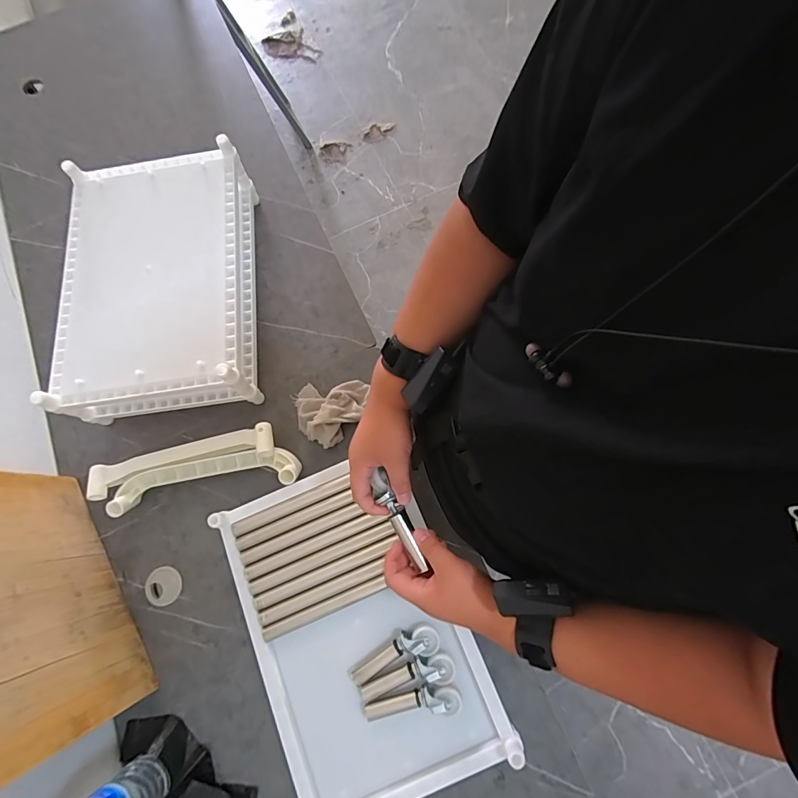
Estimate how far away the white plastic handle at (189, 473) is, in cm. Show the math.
Edge pixels: (107, 502), (301, 465)
True size ~ 32.2 cm
Size in pixels = sqrt((301 - 107)**2 + (502 - 465)**2) = 197 px
Focal length ~ 420 px
Distance = focal length * true size / size in pixels = 420 * 32.2 / 197 = 68.6 cm
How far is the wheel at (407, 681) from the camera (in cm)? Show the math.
Edge pixels: (359, 689), (454, 666)
True size ~ 13.6 cm
Size in pixels = sqrt((454 - 359)**2 + (689 - 666)**2) = 98 px
Distance = focal length * true size / size in pixels = 420 * 13.6 / 98 = 58.3 cm
